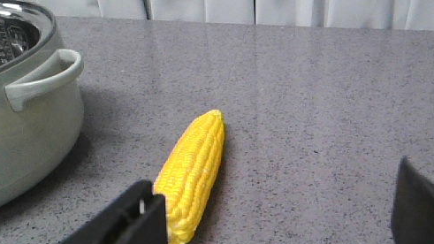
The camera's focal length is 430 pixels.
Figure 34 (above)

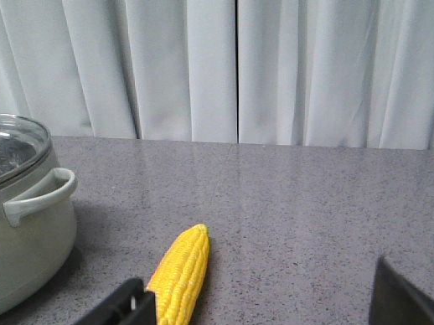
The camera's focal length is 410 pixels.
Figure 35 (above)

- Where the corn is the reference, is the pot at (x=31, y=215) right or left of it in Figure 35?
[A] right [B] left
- [B]
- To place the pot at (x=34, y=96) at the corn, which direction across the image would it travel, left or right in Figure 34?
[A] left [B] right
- [B]
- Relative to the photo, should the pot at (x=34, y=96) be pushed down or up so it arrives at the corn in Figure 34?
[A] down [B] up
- [A]
